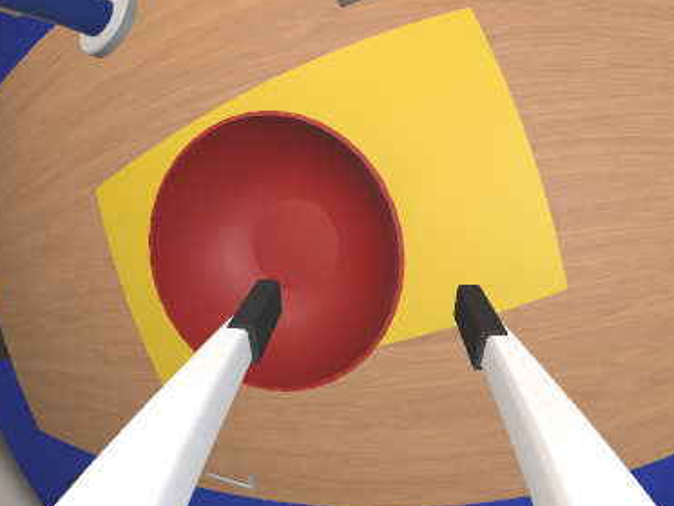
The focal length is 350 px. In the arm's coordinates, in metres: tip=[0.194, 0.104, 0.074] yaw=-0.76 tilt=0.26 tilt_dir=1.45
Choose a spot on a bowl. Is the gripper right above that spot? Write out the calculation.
Bowl: pixel (285, 231)
Spot straight below the gripper: (392, 257)
Error right in the image: about -0.089 m
Error up in the image: about 0.009 m
Image right, in the arm's axes = (cos(yaw), sin(yaw)) = (cos(-0.76), sin(-0.76)) = (0.725, -0.689)
Image up, in the arm's axes = (-sin(yaw), cos(yaw)) = (0.689, 0.725)
Move = error right * image right + error up * image up = -0.089 * (0.725, -0.689) + 0.009 * (0.689, 0.725) = (-0.058, 0.068) m
Goal = tip + move = (0.194, 0.104) + (-0.058, 0.068) = (0.136, 0.172) m
Length of the move = sqrt((-0.058)^2 + 0.068^2) = 0.089 m
Lined up (within 0.02 m)? 0.089 >= 0.02, so no
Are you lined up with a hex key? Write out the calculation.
Hex key: pixel (234, 481)
Spot straight below the gripper: (392, 257)
Error right in the image: about -0.174 m
Error up in the image: about -0.283 m
Image right, in the arm's axes = (cos(yaw), sin(yaw)) = (cos(-0.76), sin(-0.76)) = (0.725, -0.689)
Image up, in the arm's axes = (-sin(yaw), cos(yaw)) = (0.689, 0.725)
Move = error right * image right + error up * image up = -0.174 * (0.725, -0.689) + (-0.283) * (0.689, 0.725) = (-0.321, -0.085) m
Goal = tip + move = (0.194, 0.104) + (-0.321, -0.085) = (-0.127, 0.019) m
Length of the move = sqrt((-0.321)^2 + (-0.085)^2) = 0.332 m
Lined up (within 0.02 m)? 0.332 >= 0.02, so no
